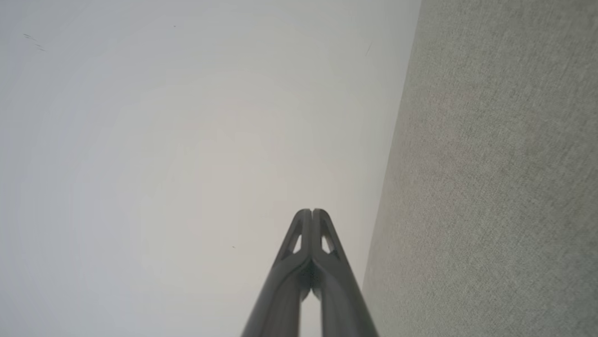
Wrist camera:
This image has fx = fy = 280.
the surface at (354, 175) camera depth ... 0.588 m
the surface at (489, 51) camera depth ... 0.176 m
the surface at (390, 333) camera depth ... 0.364 m
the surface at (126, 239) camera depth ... 0.607 m
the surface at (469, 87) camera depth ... 0.197 m
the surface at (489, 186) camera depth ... 0.175 m
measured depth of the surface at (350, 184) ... 0.596 m
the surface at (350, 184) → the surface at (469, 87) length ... 0.410 m
